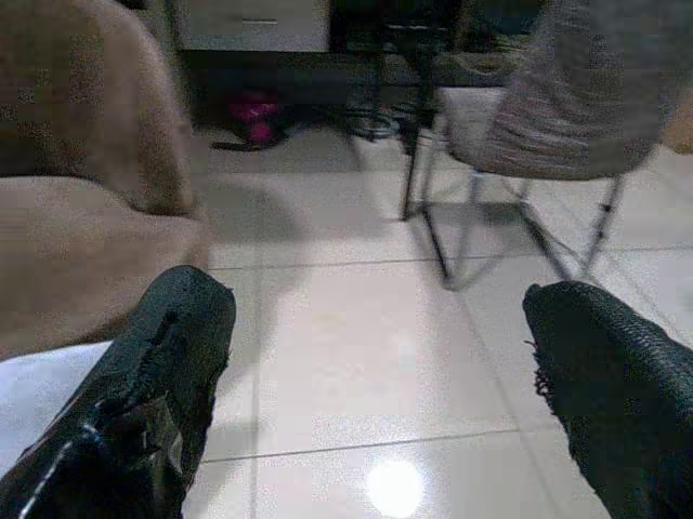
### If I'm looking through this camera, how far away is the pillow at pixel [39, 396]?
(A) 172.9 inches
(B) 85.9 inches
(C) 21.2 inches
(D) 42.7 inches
(C) 21.2 inches

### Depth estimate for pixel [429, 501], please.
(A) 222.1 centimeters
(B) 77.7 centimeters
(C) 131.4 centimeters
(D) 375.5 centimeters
(B) 77.7 centimeters

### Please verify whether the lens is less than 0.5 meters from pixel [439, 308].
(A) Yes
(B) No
(B) No

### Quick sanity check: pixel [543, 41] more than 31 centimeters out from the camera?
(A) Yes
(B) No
(A) Yes

